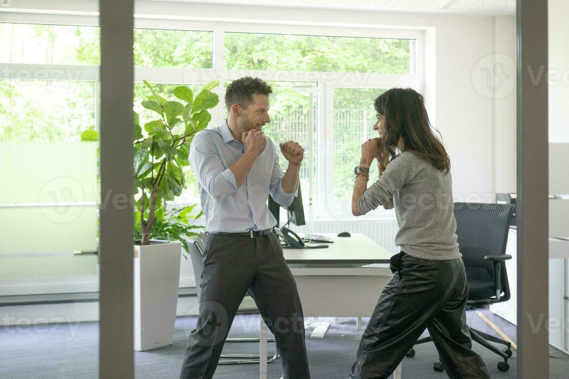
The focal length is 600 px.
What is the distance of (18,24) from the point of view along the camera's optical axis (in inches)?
69.3

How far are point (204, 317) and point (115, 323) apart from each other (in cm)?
76

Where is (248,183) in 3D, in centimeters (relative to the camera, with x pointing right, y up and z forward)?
(-15, 3, 249)

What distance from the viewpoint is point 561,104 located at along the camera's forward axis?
196cm

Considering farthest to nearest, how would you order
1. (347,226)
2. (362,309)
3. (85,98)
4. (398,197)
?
1. (347,226)
2. (362,309)
3. (398,197)
4. (85,98)

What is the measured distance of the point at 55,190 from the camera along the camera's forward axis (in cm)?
168

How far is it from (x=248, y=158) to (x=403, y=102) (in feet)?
2.05

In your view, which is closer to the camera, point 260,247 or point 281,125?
point 260,247

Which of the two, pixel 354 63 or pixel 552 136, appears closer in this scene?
pixel 552 136

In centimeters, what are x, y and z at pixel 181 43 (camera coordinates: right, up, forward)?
(-96, 137, 560)

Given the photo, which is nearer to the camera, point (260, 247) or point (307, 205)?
point (260, 247)

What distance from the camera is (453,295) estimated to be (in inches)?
87.9

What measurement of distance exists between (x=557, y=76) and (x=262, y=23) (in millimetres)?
4163

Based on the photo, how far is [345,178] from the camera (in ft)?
19.8

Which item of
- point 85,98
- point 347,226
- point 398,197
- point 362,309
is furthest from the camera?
point 347,226

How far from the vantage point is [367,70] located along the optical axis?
6.12 metres

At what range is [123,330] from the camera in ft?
5.26

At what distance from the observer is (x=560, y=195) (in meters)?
1.97

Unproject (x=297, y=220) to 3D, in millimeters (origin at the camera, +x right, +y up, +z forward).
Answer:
(71, -175, 3339)

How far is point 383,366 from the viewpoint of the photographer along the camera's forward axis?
2.18 metres

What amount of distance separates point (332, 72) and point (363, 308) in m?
3.39

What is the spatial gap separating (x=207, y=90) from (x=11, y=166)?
8.28 ft

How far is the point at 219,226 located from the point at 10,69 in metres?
1.02
